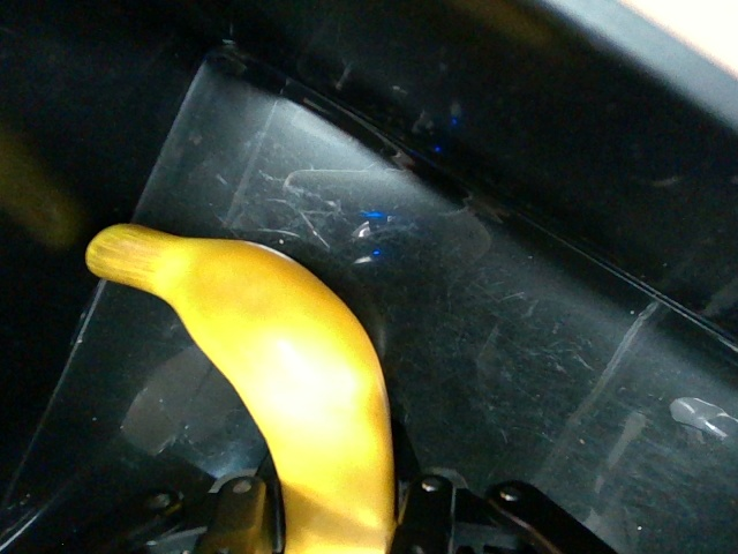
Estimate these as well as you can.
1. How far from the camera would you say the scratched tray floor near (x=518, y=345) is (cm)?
Roughly 14.7 centimetres.
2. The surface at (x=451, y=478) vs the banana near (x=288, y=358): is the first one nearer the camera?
no
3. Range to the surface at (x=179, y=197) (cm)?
Around 14.3 centimetres.
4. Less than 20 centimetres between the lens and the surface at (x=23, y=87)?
yes
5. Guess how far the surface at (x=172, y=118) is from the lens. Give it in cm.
About 13.7 centimetres.
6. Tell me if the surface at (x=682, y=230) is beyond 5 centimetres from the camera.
yes
